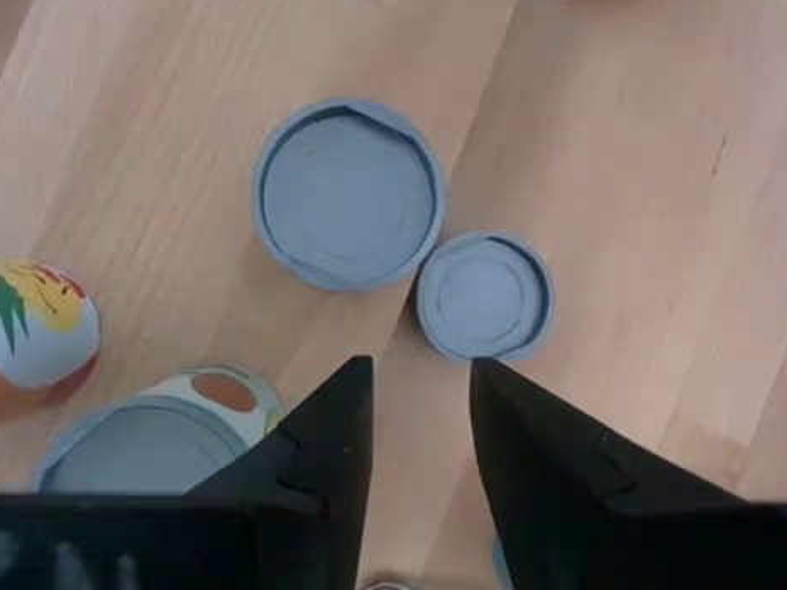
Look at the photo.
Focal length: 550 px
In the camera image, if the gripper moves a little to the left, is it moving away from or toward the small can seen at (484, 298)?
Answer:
Away from
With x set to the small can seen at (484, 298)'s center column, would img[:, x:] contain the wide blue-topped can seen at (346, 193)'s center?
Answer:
No
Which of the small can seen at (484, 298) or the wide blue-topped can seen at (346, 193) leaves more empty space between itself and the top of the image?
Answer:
The small can
